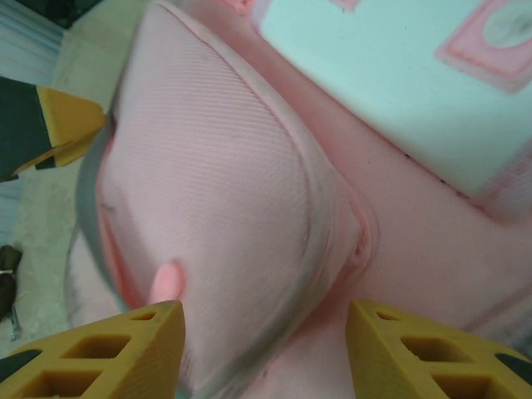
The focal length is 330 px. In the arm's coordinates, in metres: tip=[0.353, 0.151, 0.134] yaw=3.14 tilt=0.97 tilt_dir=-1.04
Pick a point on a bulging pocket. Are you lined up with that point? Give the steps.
Bulging pocket: pixel (216, 191)
Spot straight below the gripper: (276, 321)
Error right in the image ≈ -0.022 m
Error up in the image ≈ 0.044 m
Image right, in the arm's axes = (cos(yaw), sin(yaw)) = (cos(3.14), sin(3.14)) = (-1.000, 0.002)
Image up, in the arm's axes = (-sin(yaw), cos(yaw)) = (-0.002, -1.000)
Move = error right × image right + error up × image up = -0.022 × (-1.000, 0.002) + 0.044 × (-0.002, -1.000) = (0.022, -0.044) m
Target = tip + move = (0.353, 0.151) + (0.022, -0.044) = (0.375, 0.107) m
Length of the move = √(0.022² + (-0.044)²) = 0.049 m
Lined up (within 0.02 m)? 0.049 ≥ 0.02, so no
